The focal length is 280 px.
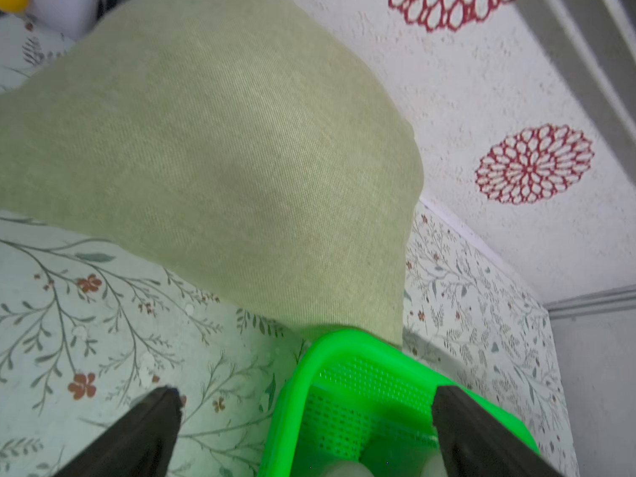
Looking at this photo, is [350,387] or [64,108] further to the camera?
[350,387]

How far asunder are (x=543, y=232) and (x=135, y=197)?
72.2 centimetres

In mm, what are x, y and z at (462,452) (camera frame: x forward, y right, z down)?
(88, 45, 63)

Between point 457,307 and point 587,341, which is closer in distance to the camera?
point 457,307

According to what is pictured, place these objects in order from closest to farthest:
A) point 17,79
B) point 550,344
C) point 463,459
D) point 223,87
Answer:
point 463,459 → point 223,87 → point 17,79 → point 550,344

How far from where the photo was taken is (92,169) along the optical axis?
0.557 feet

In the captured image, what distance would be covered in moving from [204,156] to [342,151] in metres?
0.124

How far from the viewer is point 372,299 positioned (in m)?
0.265

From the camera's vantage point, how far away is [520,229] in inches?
23.88

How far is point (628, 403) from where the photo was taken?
2.036 ft

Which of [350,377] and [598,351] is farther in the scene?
[598,351]

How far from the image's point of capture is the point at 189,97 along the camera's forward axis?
0.201 metres

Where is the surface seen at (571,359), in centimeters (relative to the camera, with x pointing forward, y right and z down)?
(72.3, 65.2, 29.1)

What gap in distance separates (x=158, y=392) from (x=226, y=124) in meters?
0.175

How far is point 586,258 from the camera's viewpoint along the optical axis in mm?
616

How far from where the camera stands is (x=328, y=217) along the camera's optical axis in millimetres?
238

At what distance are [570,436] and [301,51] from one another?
81.7 cm

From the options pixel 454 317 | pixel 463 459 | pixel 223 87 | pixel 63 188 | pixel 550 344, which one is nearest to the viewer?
pixel 463 459

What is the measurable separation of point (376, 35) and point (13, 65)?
1.337 feet

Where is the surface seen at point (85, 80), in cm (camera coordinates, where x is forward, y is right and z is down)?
(19.4, -15.9, -10.2)

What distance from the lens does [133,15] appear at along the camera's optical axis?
23.1 centimetres

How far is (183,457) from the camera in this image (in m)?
0.233

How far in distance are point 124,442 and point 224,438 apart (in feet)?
0.740
